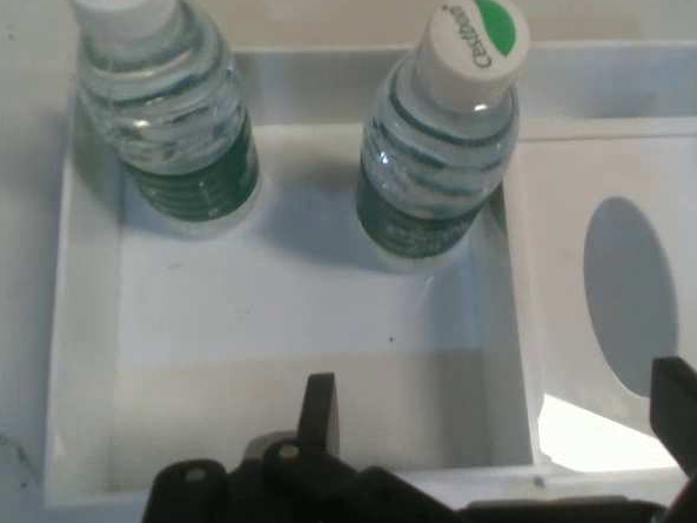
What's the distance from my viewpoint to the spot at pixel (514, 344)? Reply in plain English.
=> It's about 311 mm away.
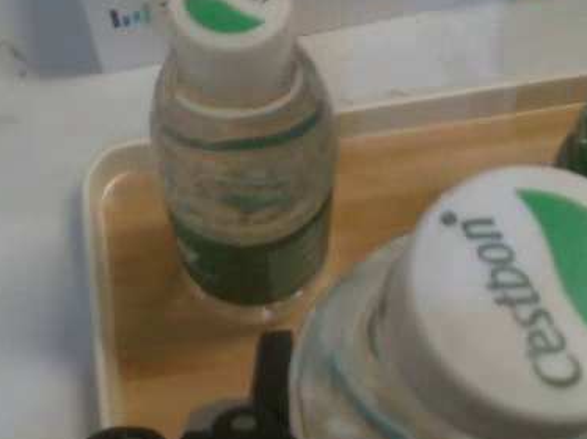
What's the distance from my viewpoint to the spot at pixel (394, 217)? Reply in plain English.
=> It's about 416 mm away.
